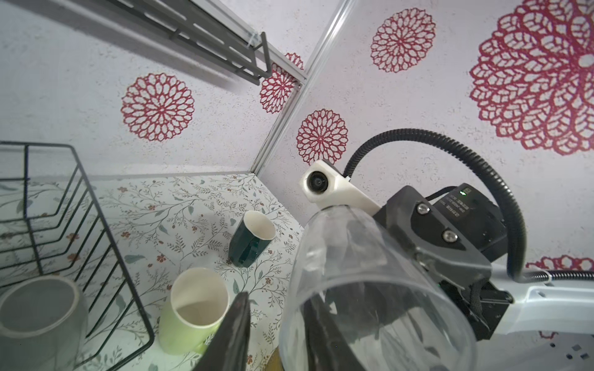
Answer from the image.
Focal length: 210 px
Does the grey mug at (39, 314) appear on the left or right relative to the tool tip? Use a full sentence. From the hand's current position, the grey mug at (39, 314) is to the left.
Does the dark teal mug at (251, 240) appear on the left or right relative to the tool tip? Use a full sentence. From the hand's current position, the dark teal mug at (251, 240) is to the left.
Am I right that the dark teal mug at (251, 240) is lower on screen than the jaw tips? No.
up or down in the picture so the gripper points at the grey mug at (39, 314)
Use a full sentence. Aiming the end effector at the grey mug at (39, 314) requires, in the camera image, a move down.
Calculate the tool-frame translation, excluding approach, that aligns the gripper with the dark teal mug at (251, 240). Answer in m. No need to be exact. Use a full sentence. Aligning the claw with the dark teal mug at (251, 240) in the tool frame takes 0.06m to the left and 0.21m down.
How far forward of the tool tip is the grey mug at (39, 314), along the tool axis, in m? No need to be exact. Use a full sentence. The fingertips would draw level with the grey mug at (39, 314) after a forward move of 0.06m.
